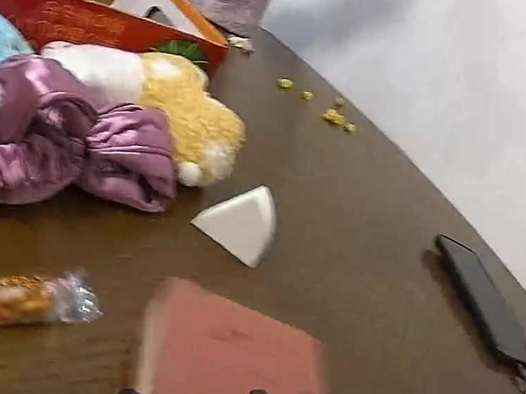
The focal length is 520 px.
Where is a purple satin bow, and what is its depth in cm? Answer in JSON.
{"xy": [71, 150], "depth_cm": 24.1}
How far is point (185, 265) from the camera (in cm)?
27.3
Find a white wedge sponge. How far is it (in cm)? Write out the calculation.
Position in the image: (240, 227)
Endpoints: (221, 246), (267, 187)
Apparent size = sqrt((267 - 221)^2 + (246 - 187)^2) = 75 px
True size: about 4.3 cm
Distance = focal length * true size / apparent size = 520 * 4.3 / 75 = 29.8 cm
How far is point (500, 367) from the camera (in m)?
0.40
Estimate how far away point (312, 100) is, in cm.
67.0
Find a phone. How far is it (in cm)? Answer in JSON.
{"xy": [485, 297], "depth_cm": 44.8}
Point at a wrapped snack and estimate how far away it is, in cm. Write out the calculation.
Position in the image: (15, 297)
Endpoints: (19, 276), (19, 325)
Apparent size = 325 - 276 = 49 px
True size: about 1.8 cm
Distance = focal length * true size / apparent size = 520 * 1.8 / 49 = 19.1 cm
